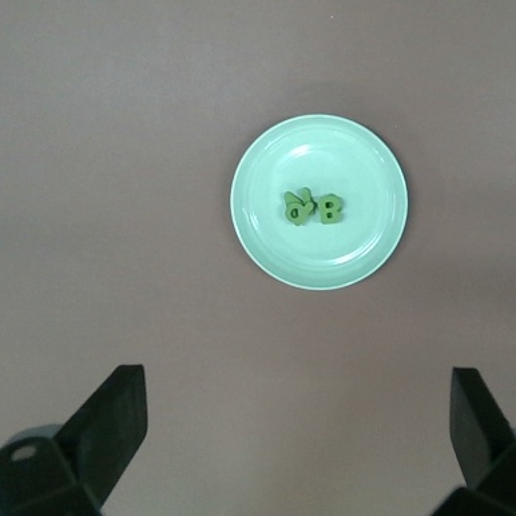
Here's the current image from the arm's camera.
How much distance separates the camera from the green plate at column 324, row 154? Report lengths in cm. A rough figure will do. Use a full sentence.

The camera is separated from the green plate at column 324, row 154 by 60 centimetres.

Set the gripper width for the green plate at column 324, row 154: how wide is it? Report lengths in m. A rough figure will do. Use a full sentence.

Edge to edge, the green plate at column 324, row 154 spans 0.20 metres.

